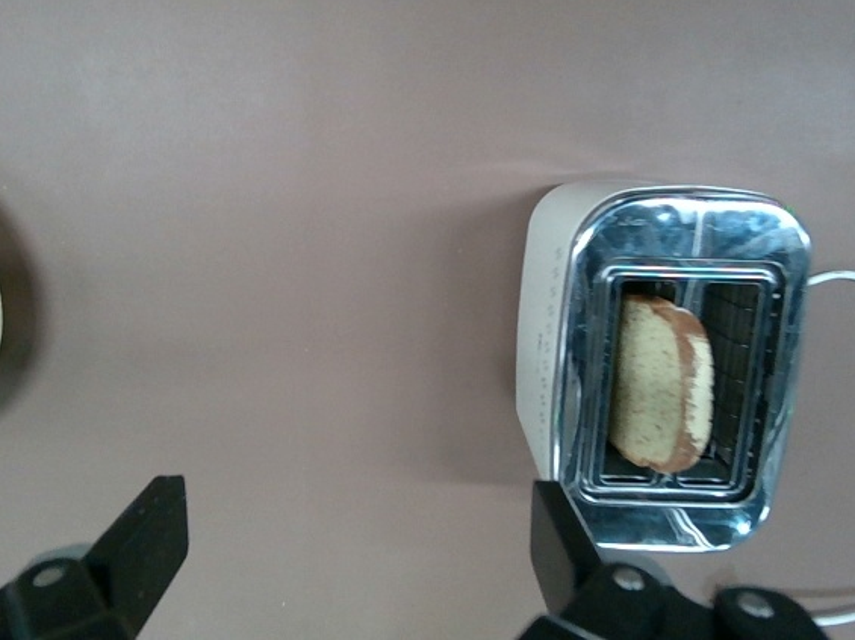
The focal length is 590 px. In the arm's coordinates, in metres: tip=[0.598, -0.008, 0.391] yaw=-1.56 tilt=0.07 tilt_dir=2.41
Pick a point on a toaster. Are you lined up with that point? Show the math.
Toaster: pixel (724, 253)
Going straight down, the gripper lands at: (407, 273)
Error right in the image ≈ 0.199 m
Error up in the image ≈ 0.040 m
Image right, in the arm's axes = (cos(yaw), sin(yaw)) = (cos(-1.56), sin(-1.56)) = (0.011, -1.000)
Image up, in the arm's axes = (-sin(yaw), cos(yaw)) = (1.000, 0.011)
Move = error right · image right + error up · image up = 0.199 · (0.011, -1.000) + 0.040 · (1.000, 0.011) = (0.042, -0.199) m
Goal = tip + move = (0.598, -0.008) + (0.042, -0.199) = (0.640, -0.207) m
Distance to move = √(0.042² + (-0.199)²) = 0.203 m
Lined up (within 0.02 m)? 0.203 ≥ 0.02, so no
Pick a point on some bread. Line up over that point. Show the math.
Bread: pixel (660, 419)
Going straight down, the gripper lands at: (407, 273)
Error right in the image ≈ 0.158 m
Error up in the image ≈ -0.059 m
Image right, in the arm's axes = (cos(yaw), sin(yaw)) = (cos(-1.56), sin(-1.56)) = (0.011, -1.000)
Image up, in the arm's axes = (-sin(yaw), cos(yaw)) = (1.000, 0.011)
Move = error right · image right + error up · image up = 0.158 · (0.011, -1.000) + (-0.059) · (1.000, 0.011) = (-0.057, -0.159) m
Goal = tip + move = (0.598, -0.008) + (-0.057, -0.159) = (0.541, -0.167) m
Distance to move = √((-0.057)² + (-0.159)²) = 0.169 m
Lined up to begin with (within 0.02 m)? 0.169 ≥ 0.02, so no
